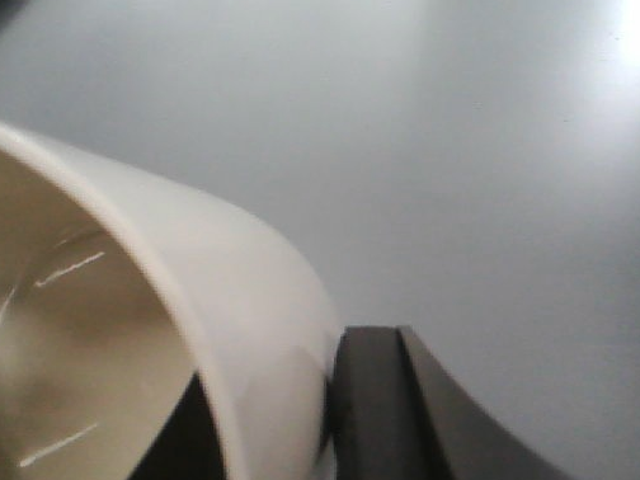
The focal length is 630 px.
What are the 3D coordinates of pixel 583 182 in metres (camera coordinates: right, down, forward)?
(0.608, -0.135, 1.466)

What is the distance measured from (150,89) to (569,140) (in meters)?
1.15

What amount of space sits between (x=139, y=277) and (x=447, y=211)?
4.255 ft

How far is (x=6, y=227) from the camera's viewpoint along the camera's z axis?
152mm

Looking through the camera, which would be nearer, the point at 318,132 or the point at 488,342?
the point at 488,342

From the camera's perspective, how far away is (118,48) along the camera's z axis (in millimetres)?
1895

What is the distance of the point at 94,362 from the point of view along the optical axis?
164 mm

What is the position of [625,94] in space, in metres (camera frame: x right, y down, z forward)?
(0.774, -0.370, 1.600)

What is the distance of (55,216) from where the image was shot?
0.15 metres

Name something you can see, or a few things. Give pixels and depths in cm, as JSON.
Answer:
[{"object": "white bin", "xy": [95, 301], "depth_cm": 16.4}]

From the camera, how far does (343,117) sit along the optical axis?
165.7 centimetres

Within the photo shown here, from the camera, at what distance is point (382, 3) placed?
197.9cm

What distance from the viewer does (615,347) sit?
3.429 feet

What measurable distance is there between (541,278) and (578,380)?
0.20 m

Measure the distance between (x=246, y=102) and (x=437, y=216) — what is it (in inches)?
26.09

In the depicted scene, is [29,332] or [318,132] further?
[318,132]

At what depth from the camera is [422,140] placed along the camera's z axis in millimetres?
1583

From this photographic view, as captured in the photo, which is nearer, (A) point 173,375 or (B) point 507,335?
(A) point 173,375
